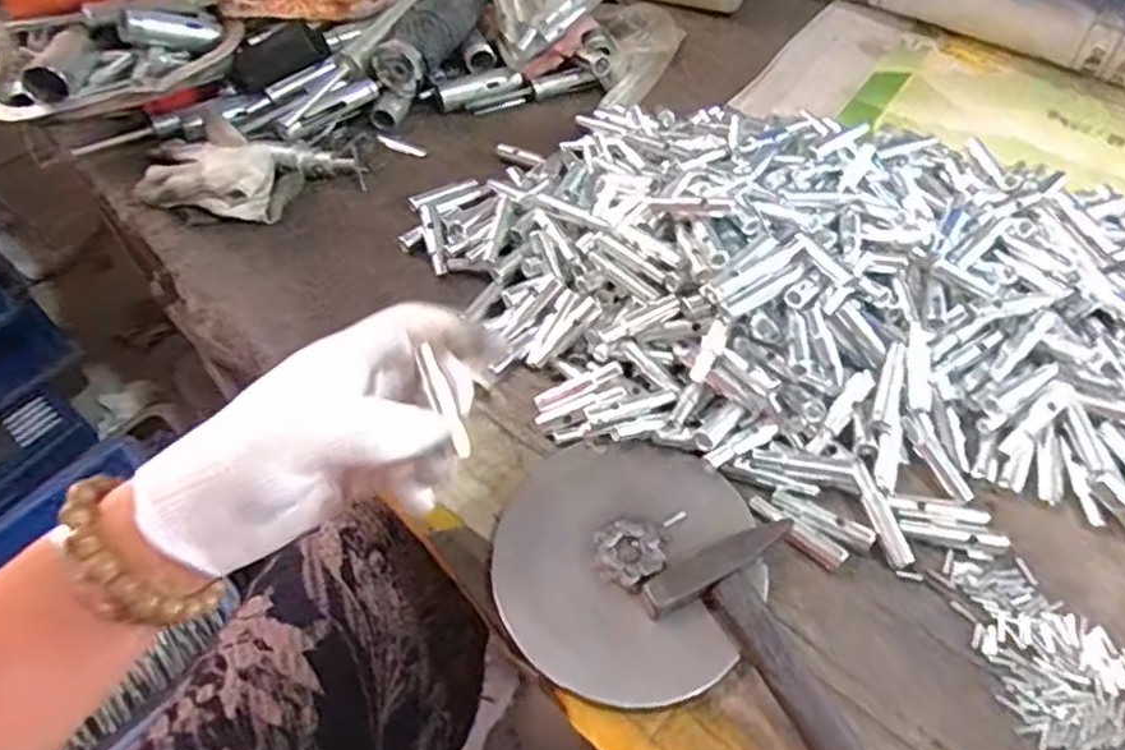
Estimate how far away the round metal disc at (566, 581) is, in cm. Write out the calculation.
Endpoints: (495, 524), (756, 524)
True size ≈ 12.4 cm
Size in the image = 756 − 495 = 261 px
Focal length ≈ 760 px
Distance = focal length × true size / size in the image = 760 × 12.4 / 261 = 36.1 cm
